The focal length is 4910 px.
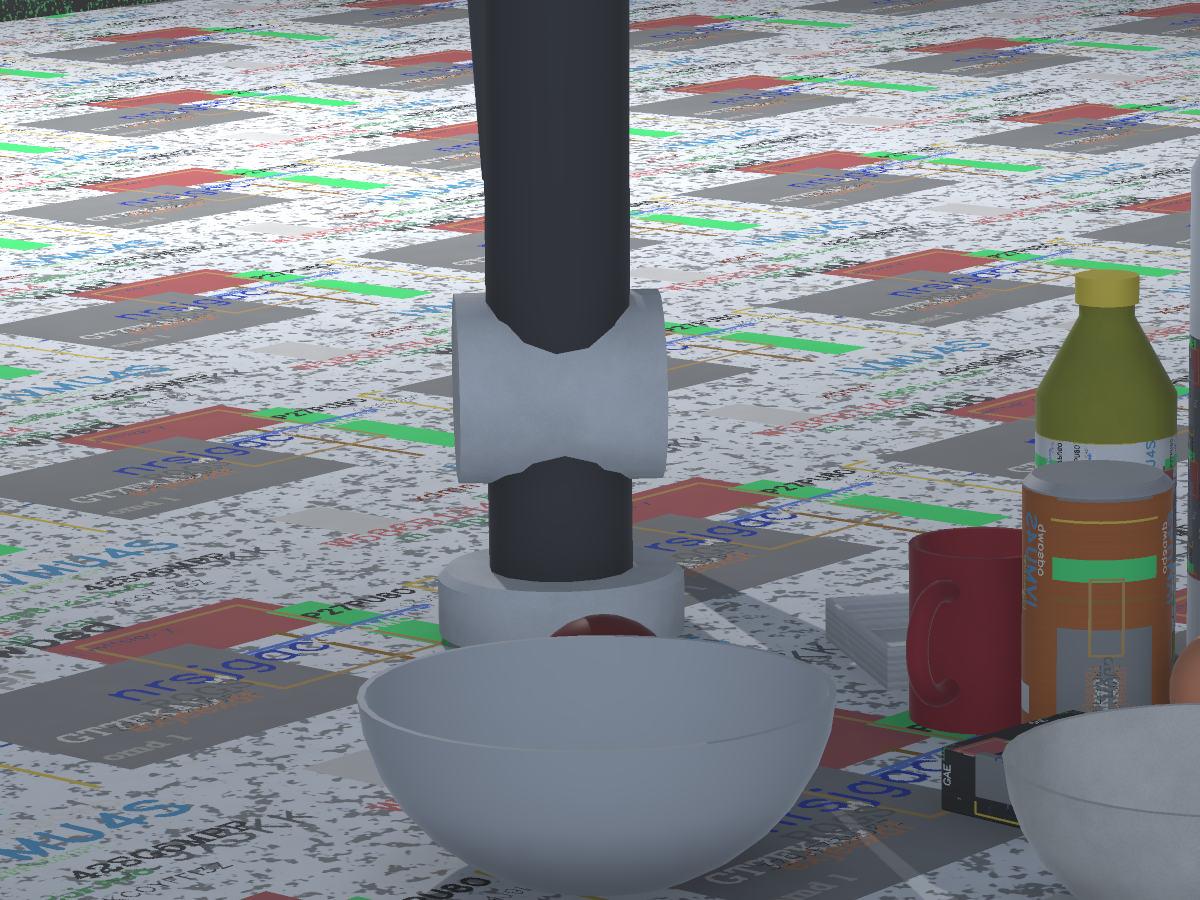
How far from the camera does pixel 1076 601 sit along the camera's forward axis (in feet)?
7.013

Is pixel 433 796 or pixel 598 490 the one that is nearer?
pixel 433 796

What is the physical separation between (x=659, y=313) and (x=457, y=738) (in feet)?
1.173

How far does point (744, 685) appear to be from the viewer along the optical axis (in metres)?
2.053

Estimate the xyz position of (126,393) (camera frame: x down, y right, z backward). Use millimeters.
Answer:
(-35, -293, -3042)

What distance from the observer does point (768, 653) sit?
2043mm

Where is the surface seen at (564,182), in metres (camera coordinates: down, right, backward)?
(-0.125, -0.017, -2.298)

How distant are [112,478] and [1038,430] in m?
0.679

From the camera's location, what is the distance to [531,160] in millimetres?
2296

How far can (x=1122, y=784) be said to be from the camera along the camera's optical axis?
1970mm

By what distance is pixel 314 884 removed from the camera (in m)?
1.978

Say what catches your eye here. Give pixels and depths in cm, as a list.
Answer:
- mug (965, 629): 218.9 cm

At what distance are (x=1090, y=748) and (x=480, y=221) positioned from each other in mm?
1800

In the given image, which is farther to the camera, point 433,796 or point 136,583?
point 136,583

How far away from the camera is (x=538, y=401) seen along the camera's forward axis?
232.3cm

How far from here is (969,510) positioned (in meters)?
2.668

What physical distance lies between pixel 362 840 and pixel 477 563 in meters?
0.372

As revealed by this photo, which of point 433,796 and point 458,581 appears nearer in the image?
point 433,796
